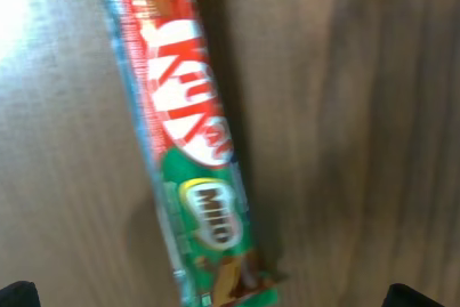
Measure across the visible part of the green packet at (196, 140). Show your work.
Real size ≈ 2.6 cm
Opposite edges: (144, 153), (228, 133)
Apparent size = √((228 − 144)² + (153 − 133)²) = 86 px
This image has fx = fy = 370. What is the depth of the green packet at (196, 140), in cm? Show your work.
Distance from the camera = focal length × real size ÷ apparent size = 370 × 2.6 ÷ 86 = 11.2 cm
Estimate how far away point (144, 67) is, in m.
0.096
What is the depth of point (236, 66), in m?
0.121
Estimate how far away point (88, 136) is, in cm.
12.5
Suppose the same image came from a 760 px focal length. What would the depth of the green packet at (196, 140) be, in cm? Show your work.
Distance from the camera = focal length × real size ÷ apparent size = 760 × 2.6 ÷ 86 = 23.0 cm
